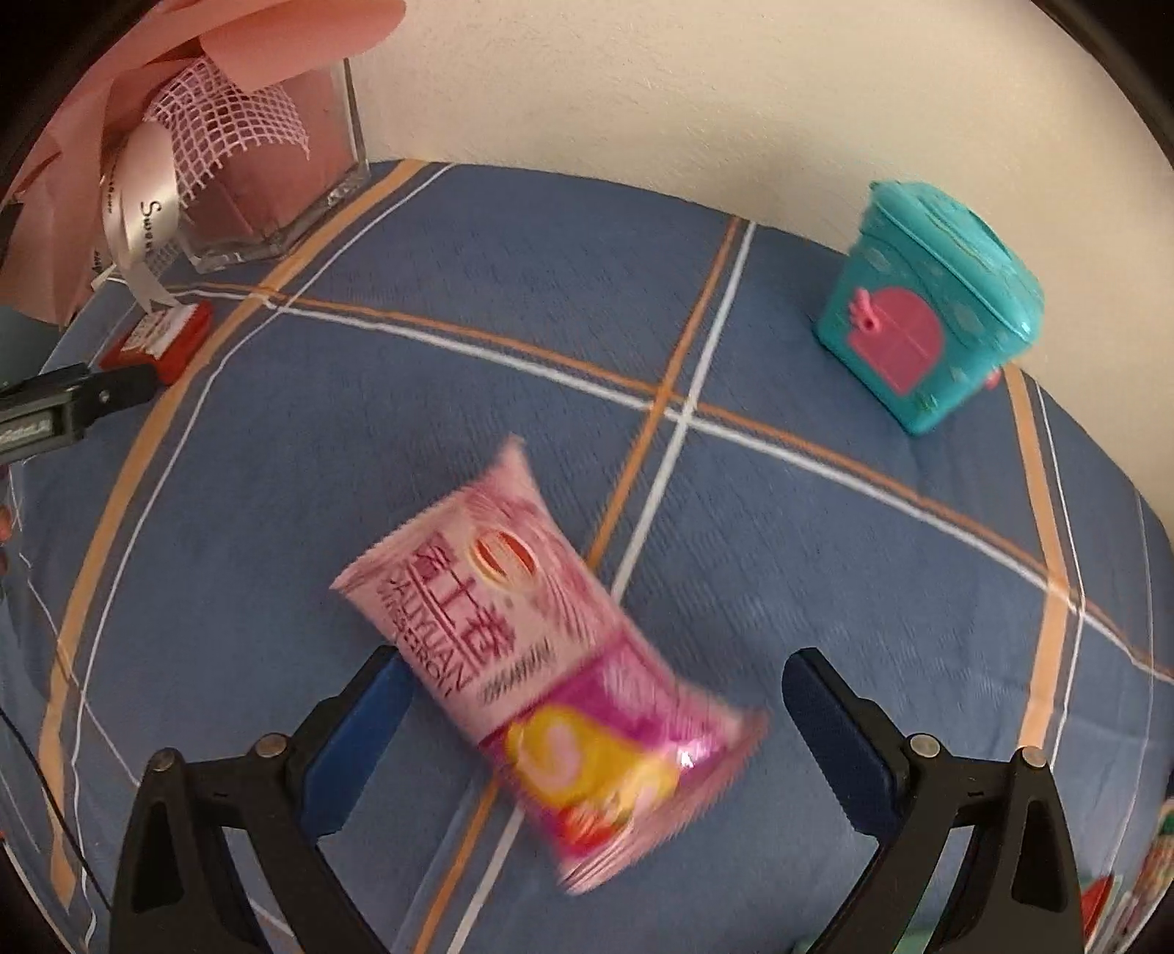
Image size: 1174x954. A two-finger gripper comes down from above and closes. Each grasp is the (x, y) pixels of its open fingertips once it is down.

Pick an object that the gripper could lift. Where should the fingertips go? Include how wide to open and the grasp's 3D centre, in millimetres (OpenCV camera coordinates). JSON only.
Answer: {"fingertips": [[441, 739], [632, 569]], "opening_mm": 69, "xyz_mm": [-15, 35, 111]}

